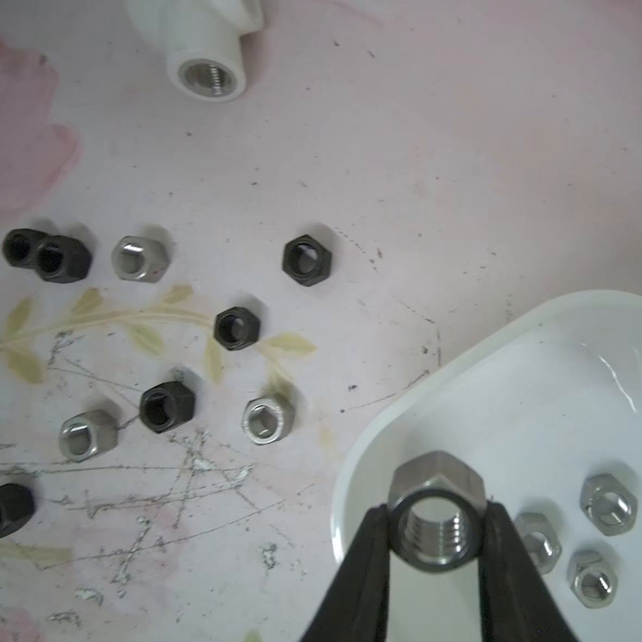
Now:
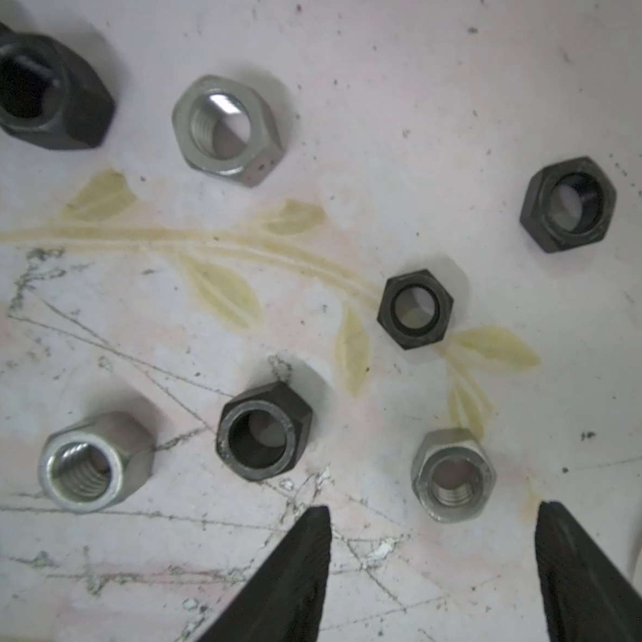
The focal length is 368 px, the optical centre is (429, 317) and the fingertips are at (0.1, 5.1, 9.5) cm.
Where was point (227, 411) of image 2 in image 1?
[144, 397]
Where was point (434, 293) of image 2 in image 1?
[242, 318]
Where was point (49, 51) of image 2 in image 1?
[59, 241]
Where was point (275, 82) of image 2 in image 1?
[162, 230]
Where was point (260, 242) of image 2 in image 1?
[162, 309]
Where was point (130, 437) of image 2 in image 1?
[102, 419]
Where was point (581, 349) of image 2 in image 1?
[338, 336]
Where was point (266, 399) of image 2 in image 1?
[161, 387]
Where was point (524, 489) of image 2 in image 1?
[319, 426]
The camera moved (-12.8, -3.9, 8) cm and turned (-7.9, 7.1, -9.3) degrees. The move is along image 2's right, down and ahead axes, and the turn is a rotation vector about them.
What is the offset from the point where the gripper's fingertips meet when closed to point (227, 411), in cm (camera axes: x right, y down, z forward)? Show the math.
Same point in image 1: (144, 397)
Lens distortion: small
With the camera's turn undone = (144, 397) rotated by (7.9, -7.1, 9.3) degrees = (61, 296)
Parallax in x = 61 - 227 = -166 px
Pixels from centre = 61 - 429 = -368 px
Depth = (focal length * move right - pixels from centre * move ahead) / parallax = (368 * (-12.8) - (-368) * 8) / (-166) = (-4710.4 - (-2944)) / (-166) = -1766.4 / (-166) = 10.6 cm
Right of the camera = (x - centre x) * depth / focal length = (227 - 429) * 10.6 / 368 = -5.8 cm
Down from the camera = (y - centre y) * depth / focal length = (411 - 317) * 10.6 / 368 = 2.7 cm
Offset = (right, down, depth) - fingertips = (-5.8, 2.7, 10.6) - (0.1, 5.1, 9.5) = (-5.9, -2.4, 1.1) cm
Is that point where the fingertips would close? no
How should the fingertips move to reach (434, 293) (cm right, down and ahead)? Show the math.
Same point in image 1: (242, 318)
Lens distortion: small
With the camera's turn undone = (242, 318) rotated by (7.9, -7.1, 9.3) degrees = (184, 228)
Parallax in x = 184 - 434 = -250 px
Pixels from centre = 184 - 429 = -245 px
Depth = (focal length * move right - pixels from centre * move ahead) / parallax = (368 * (-12.8) - (-245) * 8) / (-250) = (-4710.4 - (-1960)) / (-250) = -2750.4 / (-250) = 11.0 cm
Right of the camera = (x - centre x) * depth / focal length = (434 - 429) * 11.0 / 368 = 0.1 cm
Down from the camera = (y - centre y) * depth / focal length = (293 - 317) * 11.0 / 368 = -0.7 cm
Offset = (right, down, depth) - fingertips = (0.1, -0.7, 11.0) - (0.1, 5.1, 9.5) = (0.0, -5.8, 1.5) cm
Is that point where the fingertips would close? no
